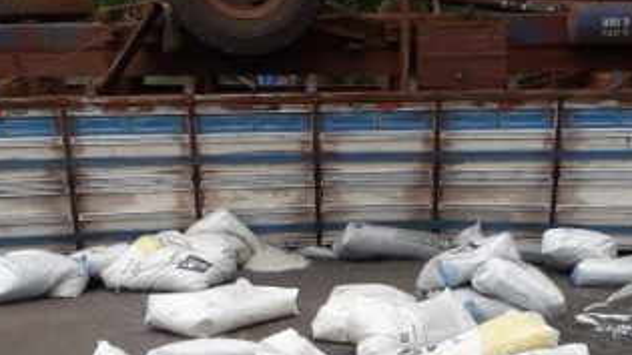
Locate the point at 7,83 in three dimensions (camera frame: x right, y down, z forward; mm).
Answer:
(-2338, -709, 8576)

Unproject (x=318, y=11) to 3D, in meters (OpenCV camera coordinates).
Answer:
(0.02, -1.13, 7.62)

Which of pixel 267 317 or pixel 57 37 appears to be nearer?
pixel 267 317

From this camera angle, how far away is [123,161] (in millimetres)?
7562

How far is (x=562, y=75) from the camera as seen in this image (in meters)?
8.62

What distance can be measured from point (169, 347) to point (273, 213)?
2693 millimetres

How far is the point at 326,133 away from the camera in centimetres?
759

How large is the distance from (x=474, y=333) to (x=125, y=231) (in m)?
3.39

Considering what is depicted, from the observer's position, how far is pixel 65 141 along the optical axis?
752 centimetres

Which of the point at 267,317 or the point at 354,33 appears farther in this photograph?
the point at 354,33

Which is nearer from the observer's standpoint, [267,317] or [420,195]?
[267,317]

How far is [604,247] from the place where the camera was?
7.00 metres

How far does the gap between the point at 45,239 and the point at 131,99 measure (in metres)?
1.13

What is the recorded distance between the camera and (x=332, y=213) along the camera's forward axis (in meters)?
7.68

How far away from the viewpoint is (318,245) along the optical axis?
7717mm

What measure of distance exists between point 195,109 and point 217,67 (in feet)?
2.31

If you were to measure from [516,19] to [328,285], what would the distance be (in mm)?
2479

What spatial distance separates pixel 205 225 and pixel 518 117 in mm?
2230

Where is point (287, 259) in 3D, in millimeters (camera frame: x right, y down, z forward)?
(-188, 556, 7447)

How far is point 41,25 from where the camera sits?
828cm

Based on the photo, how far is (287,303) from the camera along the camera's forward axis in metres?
6.13
